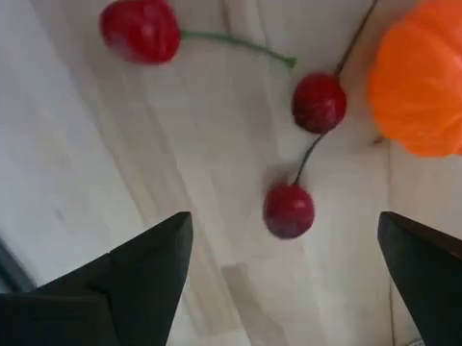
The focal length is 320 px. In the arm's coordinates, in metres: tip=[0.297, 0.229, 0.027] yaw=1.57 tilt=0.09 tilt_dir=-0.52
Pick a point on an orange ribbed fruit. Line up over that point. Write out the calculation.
Orange ribbed fruit: at (459, 71)
Spot straight below the gripper: (294, 194)
Offset right in the image ≈ 0.042 m
Offset up in the image ≈ 0.053 m
Image right, in the arm's axes = (cos(yaw), sin(yaw)) = (cos(1.57), sin(1.57)) = (0.001, 1.000)
Image up, in the arm's axes = (-sin(yaw), cos(yaw)) = (-1.000, 0.001)
Move = offset right × image right + offset up × image up = 0.042 × (0.001, 1.000) + 0.053 × (-1.000, 0.001) = (-0.053, 0.042) m
Goal = tip + move = (0.297, 0.229) + (-0.053, 0.042) = (0.244, 0.271) m
Distance to move = √((-0.053)² + 0.042²) = 0.068 m
Lined up to begin with (within 0.02 m)? 0.068 ≥ 0.02, so no
